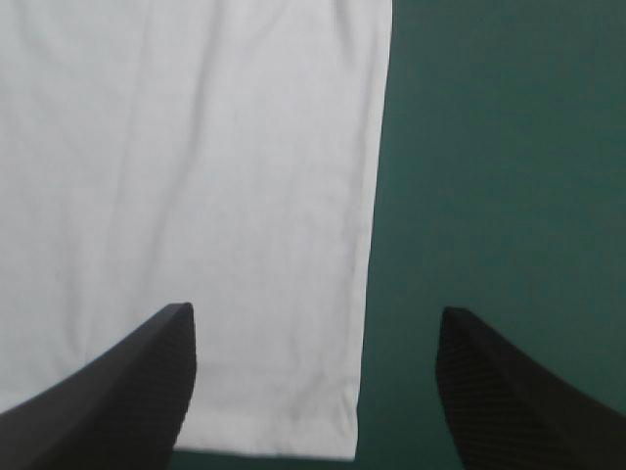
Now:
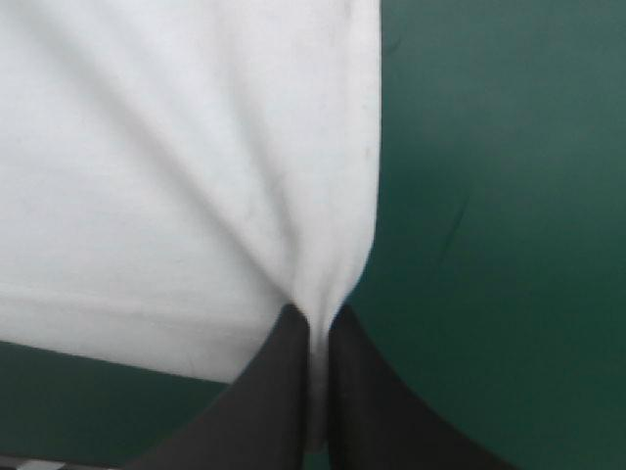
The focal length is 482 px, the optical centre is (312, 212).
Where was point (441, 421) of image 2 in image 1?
on the gripper
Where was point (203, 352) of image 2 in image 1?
out of view
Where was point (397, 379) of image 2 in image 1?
on the gripper
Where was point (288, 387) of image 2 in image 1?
on the gripper
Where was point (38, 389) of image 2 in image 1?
out of view
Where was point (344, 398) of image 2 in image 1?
on the gripper
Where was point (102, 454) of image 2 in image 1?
out of view
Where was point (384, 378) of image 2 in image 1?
on the gripper
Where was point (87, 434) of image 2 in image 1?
out of view
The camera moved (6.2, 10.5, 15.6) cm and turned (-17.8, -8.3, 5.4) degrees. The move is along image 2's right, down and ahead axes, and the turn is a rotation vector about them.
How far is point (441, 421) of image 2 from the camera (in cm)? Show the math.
Match in image 1: it moves with the camera, so can't triangulate
Depth by eye ≈ 7.3 cm
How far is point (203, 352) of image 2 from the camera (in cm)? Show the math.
Match in image 1: out of view, so can't triangulate
Depth by eye ≈ 20.4 cm
